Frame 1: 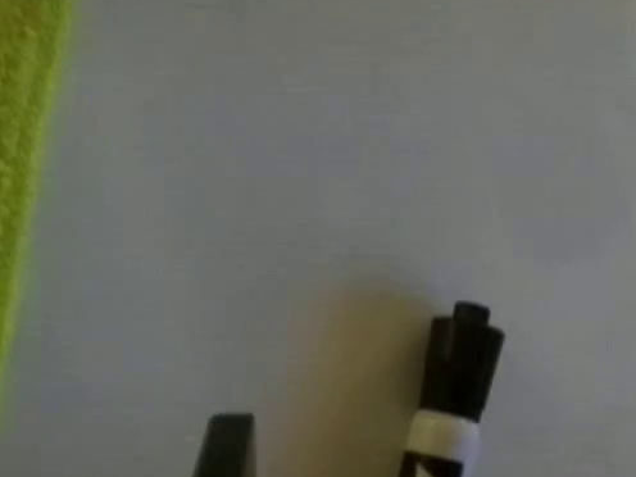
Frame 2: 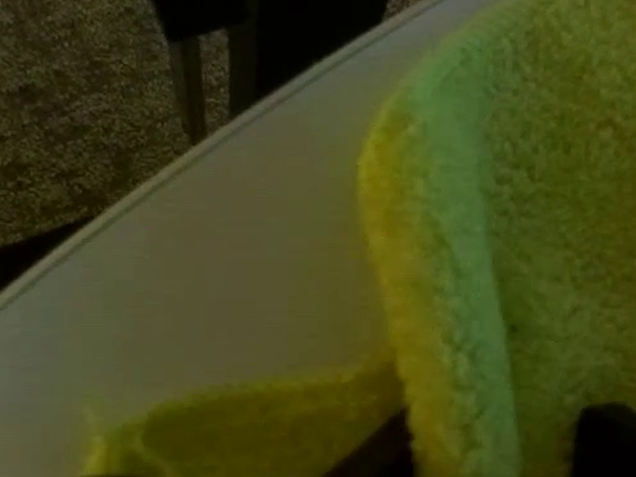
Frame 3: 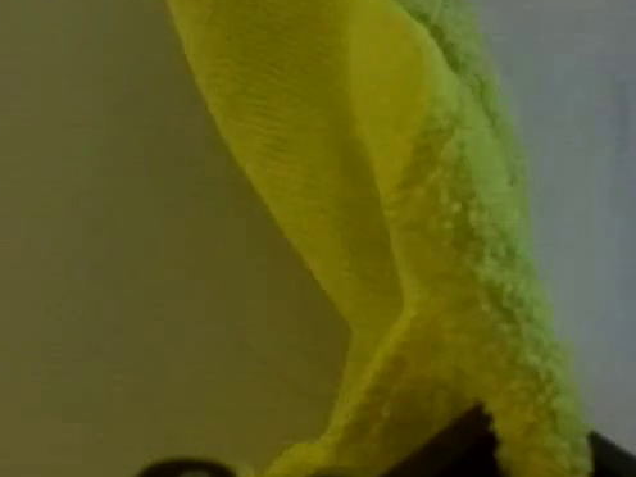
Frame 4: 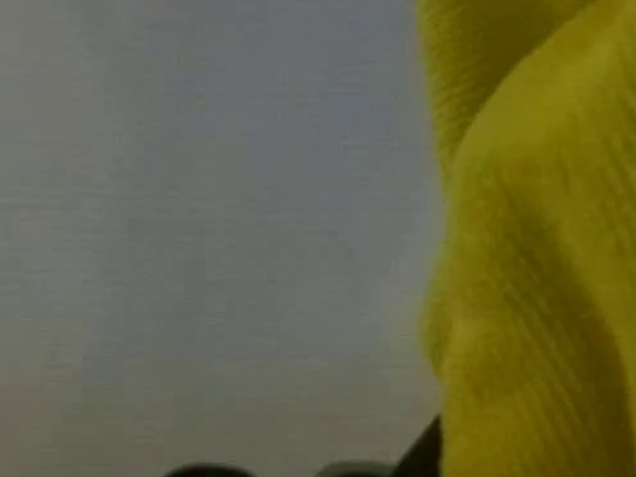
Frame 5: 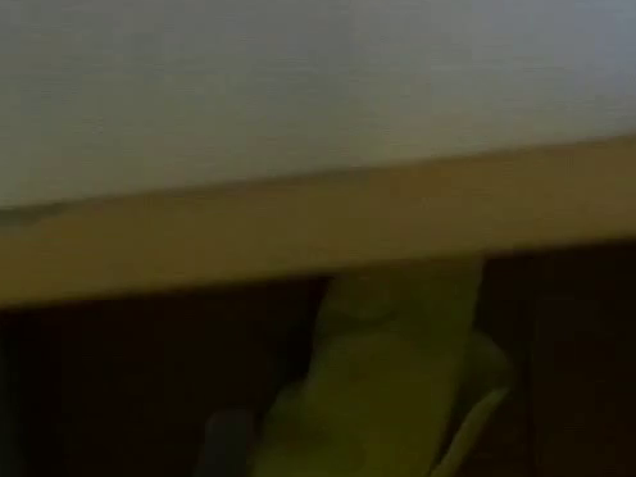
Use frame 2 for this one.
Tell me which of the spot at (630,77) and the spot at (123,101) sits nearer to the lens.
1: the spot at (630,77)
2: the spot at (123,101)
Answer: 1
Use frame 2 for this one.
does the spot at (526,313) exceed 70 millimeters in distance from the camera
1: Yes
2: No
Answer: 1
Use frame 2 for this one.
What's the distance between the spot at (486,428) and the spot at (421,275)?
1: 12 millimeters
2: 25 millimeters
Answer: 2
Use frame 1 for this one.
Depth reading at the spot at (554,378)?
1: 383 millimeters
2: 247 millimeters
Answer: 2
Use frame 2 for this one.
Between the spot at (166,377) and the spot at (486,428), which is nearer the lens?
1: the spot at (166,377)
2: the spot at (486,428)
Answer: 2
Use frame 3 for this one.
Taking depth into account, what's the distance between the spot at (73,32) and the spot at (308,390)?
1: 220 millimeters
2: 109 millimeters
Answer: 2
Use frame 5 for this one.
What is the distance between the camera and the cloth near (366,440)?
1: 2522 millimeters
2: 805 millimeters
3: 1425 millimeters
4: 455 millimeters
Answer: 4
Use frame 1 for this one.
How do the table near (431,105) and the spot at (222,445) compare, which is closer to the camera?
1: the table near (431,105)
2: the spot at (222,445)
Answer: 2
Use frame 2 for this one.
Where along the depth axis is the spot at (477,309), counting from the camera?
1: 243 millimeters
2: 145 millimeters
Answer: 2
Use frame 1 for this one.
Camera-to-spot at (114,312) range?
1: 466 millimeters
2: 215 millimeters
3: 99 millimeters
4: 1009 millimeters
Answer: 2
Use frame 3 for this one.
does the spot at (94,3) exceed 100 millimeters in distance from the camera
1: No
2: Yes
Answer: 2
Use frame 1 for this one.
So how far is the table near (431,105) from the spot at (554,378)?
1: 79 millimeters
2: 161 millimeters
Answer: 1
